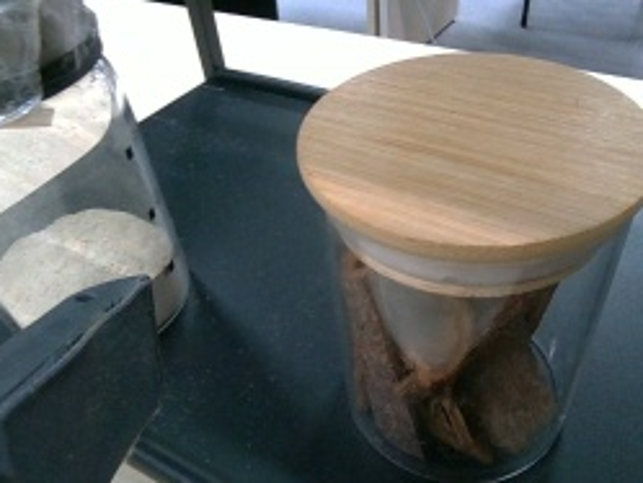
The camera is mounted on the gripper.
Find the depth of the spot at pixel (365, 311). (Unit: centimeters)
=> 11.6 cm.
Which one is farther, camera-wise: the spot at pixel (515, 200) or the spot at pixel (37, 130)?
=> The spot at pixel (37, 130).
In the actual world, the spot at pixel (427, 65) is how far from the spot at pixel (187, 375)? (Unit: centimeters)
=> 11.8 cm.
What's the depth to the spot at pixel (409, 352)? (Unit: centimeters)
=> 11.5 cm.
